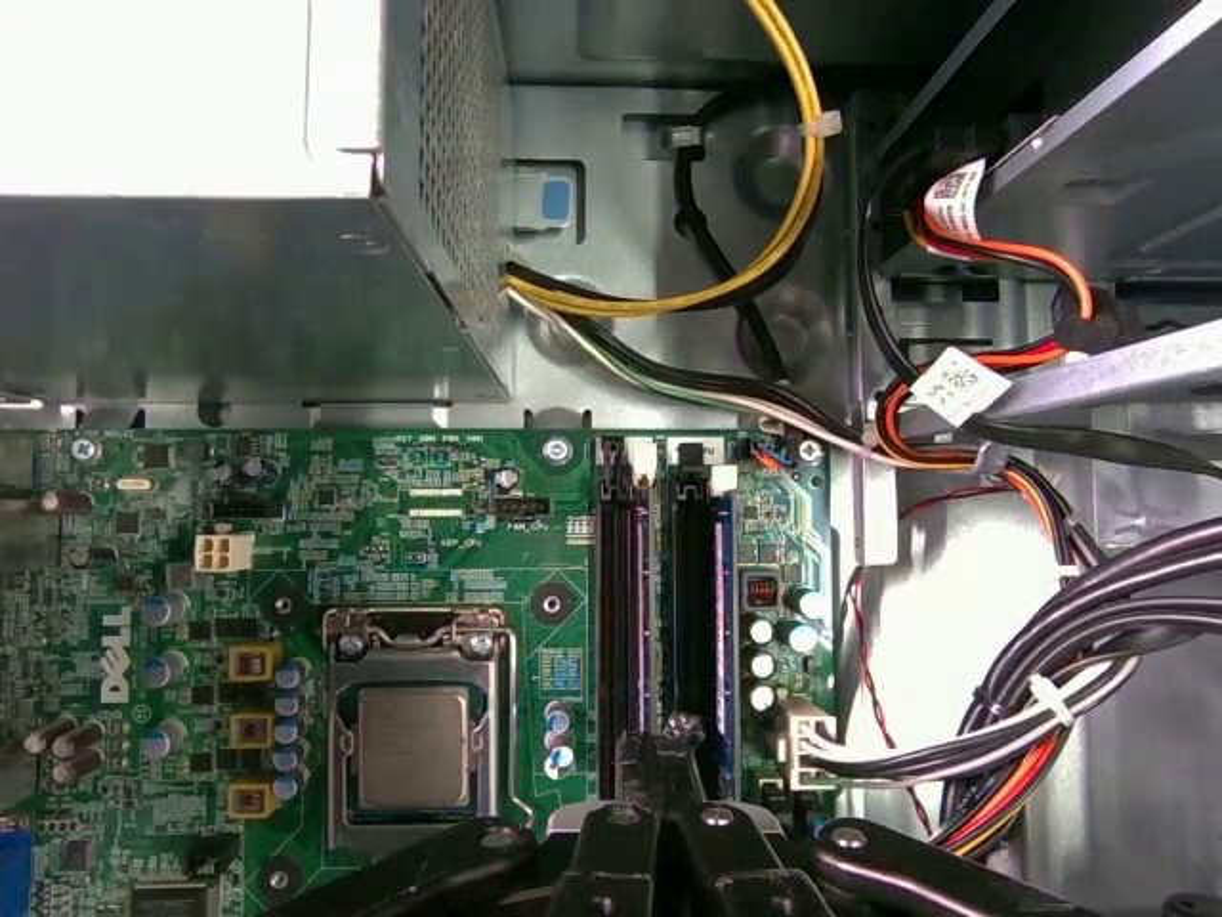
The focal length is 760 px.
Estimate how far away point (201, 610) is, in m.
0.210
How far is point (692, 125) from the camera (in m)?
0.233
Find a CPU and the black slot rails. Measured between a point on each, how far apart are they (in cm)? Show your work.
CPU: pixel (411, 747), depth: about 20.5 cm
Black slot rails: pixel (694, 593), depth: about 20.6 cm
Difference in the image plane: about 8.8 cm
Depth difference = 20.6 - 20.5 = 0.1 cm
Distance = sqrt(difference in the image plane^2 + depth difference^2) = sqrt(8.8^2 + 0.1^2) = 8.8 cm
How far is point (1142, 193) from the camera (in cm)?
16.6
